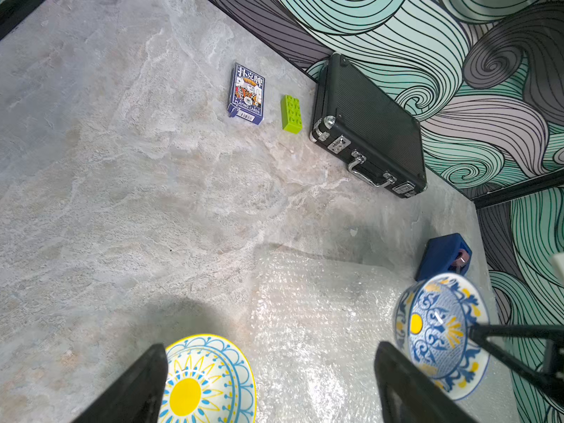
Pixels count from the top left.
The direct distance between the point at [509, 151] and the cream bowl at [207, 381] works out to 92.4 centimeters.
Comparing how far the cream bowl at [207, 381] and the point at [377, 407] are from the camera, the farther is the point at [377, 407].
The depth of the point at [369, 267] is 45.3 centimeters.
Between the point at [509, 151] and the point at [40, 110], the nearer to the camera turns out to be the point at [40, 110].
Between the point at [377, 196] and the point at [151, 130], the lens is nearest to the point at [151, 130].
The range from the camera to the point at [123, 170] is 28.1 centimeters.
